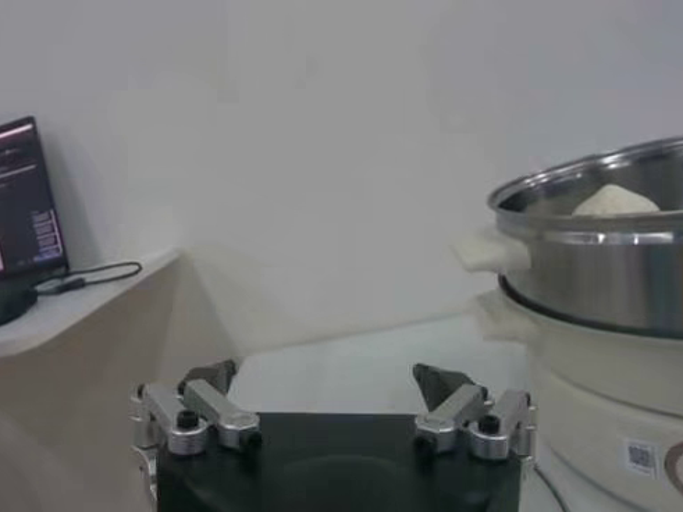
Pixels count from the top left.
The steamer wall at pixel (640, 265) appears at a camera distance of 26 centimetres.
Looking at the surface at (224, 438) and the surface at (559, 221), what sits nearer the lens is the surface at (224, 438).
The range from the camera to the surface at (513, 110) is 65 centimetres.
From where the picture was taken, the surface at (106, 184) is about 72 centimetres away.
